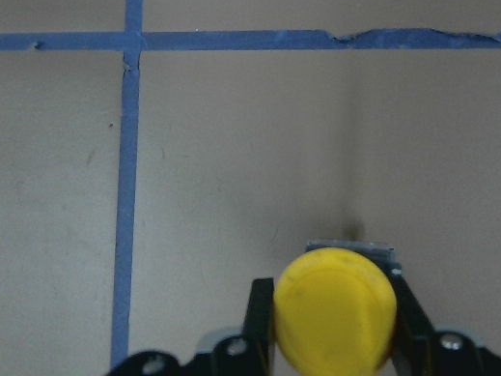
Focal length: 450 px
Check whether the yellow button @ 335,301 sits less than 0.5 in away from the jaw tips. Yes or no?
No.

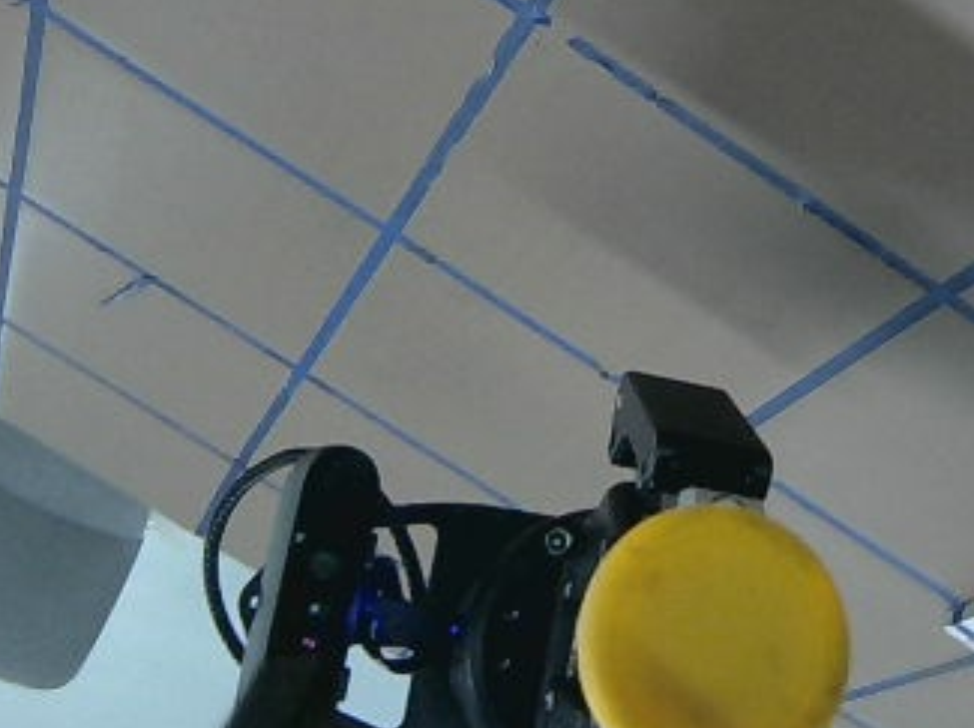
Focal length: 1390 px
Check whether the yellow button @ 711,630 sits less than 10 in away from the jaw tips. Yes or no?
Yes.

